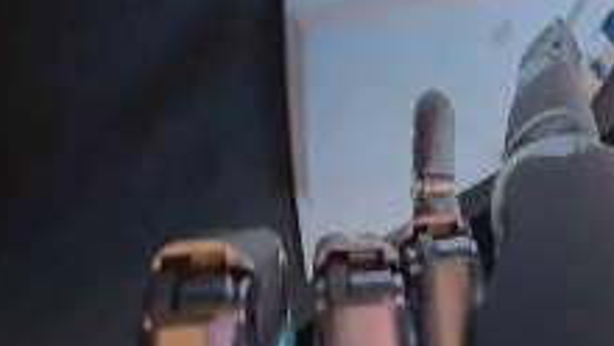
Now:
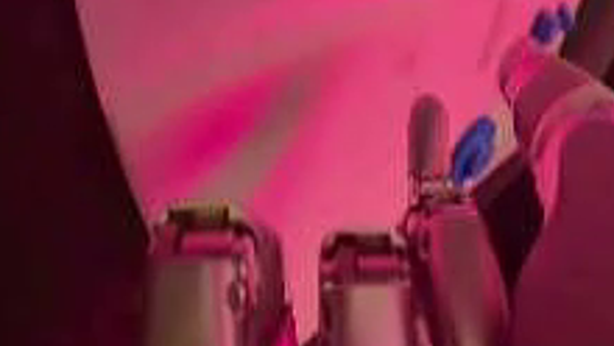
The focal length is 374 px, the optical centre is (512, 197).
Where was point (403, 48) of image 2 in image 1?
[499, 17]
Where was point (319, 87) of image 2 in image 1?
[433, 31]
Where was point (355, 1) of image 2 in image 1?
out of view
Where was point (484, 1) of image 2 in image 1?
out of view
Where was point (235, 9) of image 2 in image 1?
out of view
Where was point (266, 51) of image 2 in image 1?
out of view
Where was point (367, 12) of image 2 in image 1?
out of view
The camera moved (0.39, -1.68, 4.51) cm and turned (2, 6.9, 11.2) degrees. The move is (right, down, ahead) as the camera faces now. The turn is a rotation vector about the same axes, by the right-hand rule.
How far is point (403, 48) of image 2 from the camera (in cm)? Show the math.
Match in image 1: (499, 17)
Lens distortion: too large to triangulate
Depth by eye ~ 18.2 cm
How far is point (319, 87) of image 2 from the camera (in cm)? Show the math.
Match in image 1: (433, 31)
Lens distortion: too large to triangulate
Depth by eye ~ 14.8 cm
